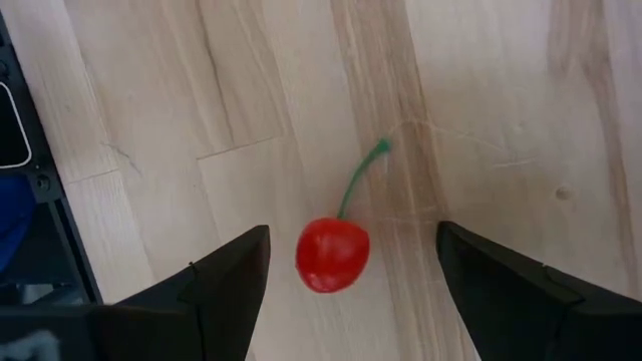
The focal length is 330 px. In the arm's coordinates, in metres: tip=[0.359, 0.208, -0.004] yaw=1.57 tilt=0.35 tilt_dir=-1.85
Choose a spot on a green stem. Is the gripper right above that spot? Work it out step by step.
Green stem: at (382, 148)
Spot straight below the gripper: (353, 237)
Gap right in the picture ≈ 0.008 m
Gap up in the picture ≈ 0.030 m
Picture right, in the arm's axes = (cos(yaw), sin(yaw)) = (cos(1.57), sin(1.57)) = (0.001, 1.000)
Picture up, in the arm's axes = (-sin(yaw), cos(yaw)) = (-1.000, 0.001)
Move = gap right × picture right + gap up × picture up = 0.008 × (0.001, 1.000) + 0.030 × (-1.000, 0.001) = (-0.030, 0.008) m
Goal = tip + move = (0.359, 0.208) + (-0.030, 0.008) = (0.329, 0.216) m
Distance to move = √((-0.030)² + 0.008²) = 0.031 m
Lined up (within 0.02 m)? 0.031 ≥ 0.02, so no
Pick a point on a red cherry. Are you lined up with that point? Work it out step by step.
Red cherry: at (333, 249)
Spot straight below the gripper: (353, 237)
Gap right in the picture ≈ -0.003 m
Gap up in the picture ≈ 0.000 m
Picture right, in the arm's axes = (cos(yaw), sin(yaw)) = (cos(1.57), sin(1.57)) = (0.001, 1.000)
Picture up, in the arm's axes = (-sin(yaw), cos(yaw)) = (-1.000, 0.001)
Move = gap right × picture right + gap up × picture up = -0.003 × (0.001, 1.000) + 0.000 × (-1.000, 0.001) = (0.000, -0.003) m
Goal = tip + move = (0.359, 0.208) + (0.000, -0.003) = (0.359, 0.205) m
Distance to move = √(0.000² + (-0.003)²) = 0.003 m
Lined up (within 0.02 m)? 0.003 < 0.02, so yes
